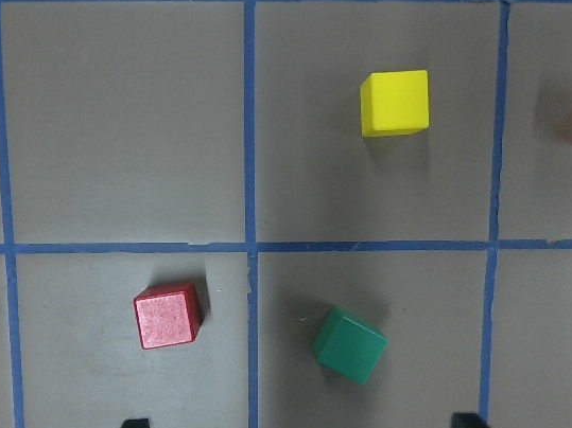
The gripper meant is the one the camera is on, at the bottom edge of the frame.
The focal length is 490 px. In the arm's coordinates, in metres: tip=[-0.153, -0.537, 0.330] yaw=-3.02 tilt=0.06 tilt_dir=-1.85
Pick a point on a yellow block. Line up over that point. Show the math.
Yellow block: pixel (394, 97)
Spot straight below the gripper: (266, 287)
Error right in the image ≈ 0.112 m
Error up in the image ≈ 0.172 m
Image right, in the arm's axes = (cos(yaw), sin(yaw)) = (cos(-3.02), sin(-3.02)) = (-0.993, -0.121)
Image up, in the arm's axes = (-sin(yaw), cos(yaw)) = (0.121, -0.993)
Move = error right * image right + error up * image up = 0.112 * (-0.993, -0.121) + 0.172 * (0.121, -0.993) = (-0.090, -0.184) m
Goal = tip + move = (-0.153, -0.537) + (-0.090, -0.184) = (-0.243, -0.721) m
Length of the move = sqrt((-0.090)^2 + (-0.184)^2) = 0.205 m
Lined up before the move (within 0.02 m)? 0.205 >= 0.02, so no
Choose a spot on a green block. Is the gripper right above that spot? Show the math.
Green block: pixel (348, 346)
Spot straight below the gripper: (266, 287)
Error right in the image ≈ 0.073 m
Error up in the image ≈ -0.049 m
Image right, in the arm's axes = (cos(yaw), sin(yaw)) = (cos(-3.02), sin(-3.02)) = (-0.993, -0.121)
Image up, in the arm's axes = (-sin(yaw), cos(yaw)) = (0.121, -0.993)
Move = error right * image right + error up * image up = 0.073 * (-0.993, -0.121) + (-0.049) * (0.121, -0.993) = (-0.078, 0.040) m
Goal = tip + move = (-0.153, -0.537) + (-0.078, 0.040) = (-0.231, -0.497) m
Length of the move = sqrt((-0.078)^2 + 0.040^2) = 0.088 m
Lined up (within 0.02 m)? 0.088 >= 0.02, so no
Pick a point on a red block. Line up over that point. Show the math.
Red block: pixel (167, 309)
Spot straight below the gripper: (266, 287)
Error right in the image ≈ -0.092 m
Error up in the image ≈ -0.013 m
Image right, in the arm's axes = (cos(yaw), sin(yaw)) = (cos(-3.02), sin(-3.02)) = (-0.993, -0.121)
Image up, in the arm's axes = (-sin(yaw), cos(yaw)) = (0.121, -0.993)
Move = error right * image right + error up * image up = -0.092 * (-0.993, -0.121) + (-0.013) * (0.121, -0.993) = (0.090, 0.024) m
Goal = tip + move = (-0.153, -0.537) + (0.090, 0.024) = (-0.063, -0.513) m
Length of the move = sqrt(0.090^2 + 0.024^2) = 0.093 m
Lined up before the move (within 0.02 m)? 0.093 >= 0.02, so no
